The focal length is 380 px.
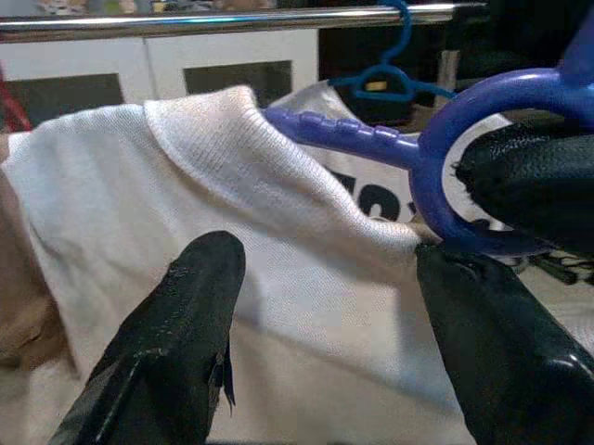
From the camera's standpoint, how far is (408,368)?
112 mm

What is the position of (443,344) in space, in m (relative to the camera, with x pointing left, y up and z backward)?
(-0.033, -0.028, -0.087)

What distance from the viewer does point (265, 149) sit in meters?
0.096

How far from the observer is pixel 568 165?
0.067m

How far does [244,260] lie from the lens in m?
0.110

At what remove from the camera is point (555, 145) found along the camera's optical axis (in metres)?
0.070

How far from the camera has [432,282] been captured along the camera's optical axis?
0.092m

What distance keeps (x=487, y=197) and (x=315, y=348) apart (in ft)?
0.247

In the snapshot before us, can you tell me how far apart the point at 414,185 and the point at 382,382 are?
0.066m

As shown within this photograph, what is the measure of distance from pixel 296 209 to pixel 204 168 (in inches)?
1.15

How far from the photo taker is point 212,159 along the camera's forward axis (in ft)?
0.347

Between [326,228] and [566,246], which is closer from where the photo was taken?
[566,246]

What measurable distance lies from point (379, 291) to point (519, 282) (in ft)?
0.135

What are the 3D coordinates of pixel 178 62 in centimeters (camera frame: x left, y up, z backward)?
(24.8, 32.6, -75.8)

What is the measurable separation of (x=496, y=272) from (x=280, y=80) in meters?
0.869

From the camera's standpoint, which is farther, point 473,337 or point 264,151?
point 264,151

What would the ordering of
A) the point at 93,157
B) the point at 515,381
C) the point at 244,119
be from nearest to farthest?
the point at 515,381, the point at 244,119, the point at 93,157

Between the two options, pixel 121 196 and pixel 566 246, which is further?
pixel 121 196

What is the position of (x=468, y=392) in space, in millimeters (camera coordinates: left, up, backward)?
(-33, -34, -74)

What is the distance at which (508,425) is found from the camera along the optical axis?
0.063m

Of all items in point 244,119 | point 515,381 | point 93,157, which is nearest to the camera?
point 515,381

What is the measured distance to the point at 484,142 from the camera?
0.078m

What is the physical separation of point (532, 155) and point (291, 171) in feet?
0.175
